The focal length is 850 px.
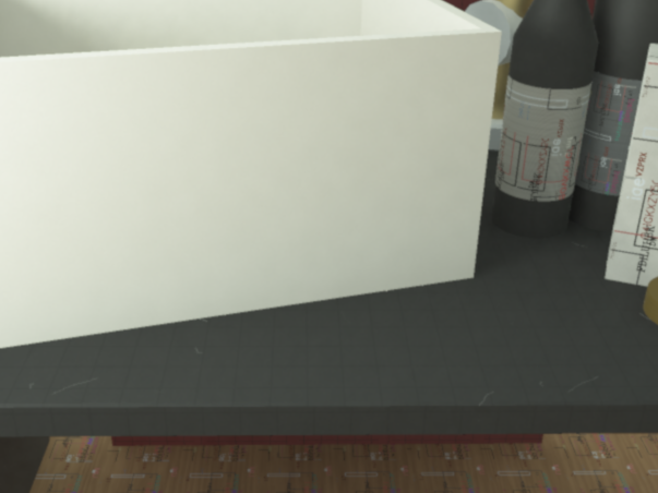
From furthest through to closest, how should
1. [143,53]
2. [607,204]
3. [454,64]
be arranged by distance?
[607,204]
[454,64]
[143,53]

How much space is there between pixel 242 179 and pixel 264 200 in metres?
0.026

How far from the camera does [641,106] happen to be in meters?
0.684

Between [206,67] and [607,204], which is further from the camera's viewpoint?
[607,204]

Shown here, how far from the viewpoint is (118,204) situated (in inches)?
24.65

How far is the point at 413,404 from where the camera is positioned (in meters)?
0.602

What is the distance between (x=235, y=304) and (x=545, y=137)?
1.063 feet

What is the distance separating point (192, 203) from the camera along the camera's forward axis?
644 mm

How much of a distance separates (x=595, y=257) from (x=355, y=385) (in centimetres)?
30.5

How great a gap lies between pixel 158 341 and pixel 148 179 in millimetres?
129

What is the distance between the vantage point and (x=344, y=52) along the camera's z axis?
625mm

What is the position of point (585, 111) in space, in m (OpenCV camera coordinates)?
(0.238, -0.125, 0.787)

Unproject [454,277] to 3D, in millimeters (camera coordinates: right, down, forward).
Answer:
(111, 28, 753)

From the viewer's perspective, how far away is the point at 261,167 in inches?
25.47

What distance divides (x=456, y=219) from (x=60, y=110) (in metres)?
0.333

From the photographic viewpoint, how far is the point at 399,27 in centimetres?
81.9

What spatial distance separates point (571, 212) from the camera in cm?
86.2

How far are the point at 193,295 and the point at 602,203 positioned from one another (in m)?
0.415

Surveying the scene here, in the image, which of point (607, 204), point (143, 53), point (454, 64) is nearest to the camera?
point (143, 53)

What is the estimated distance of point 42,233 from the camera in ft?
2.030

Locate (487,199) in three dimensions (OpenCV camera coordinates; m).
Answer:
(0.169, -0.051, 0.907)

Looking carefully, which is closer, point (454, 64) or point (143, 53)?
point (143, 53)
